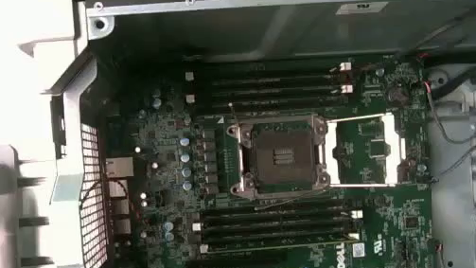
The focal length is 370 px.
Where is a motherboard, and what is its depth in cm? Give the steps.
Location: (268, 183)
Opposite edges: (113, 212), (429, 198)
Size in pixels = sqrt((429 - 113)**2 + (212 - 198)**2) = 316 px
Actual size ~ 30.0 cm
Depth = focal length * actual size / size in pixels = 370 * 30.0 / 316 = 35.1 cm
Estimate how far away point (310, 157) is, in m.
0.351
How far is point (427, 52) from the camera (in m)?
0.347
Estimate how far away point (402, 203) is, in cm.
35.7
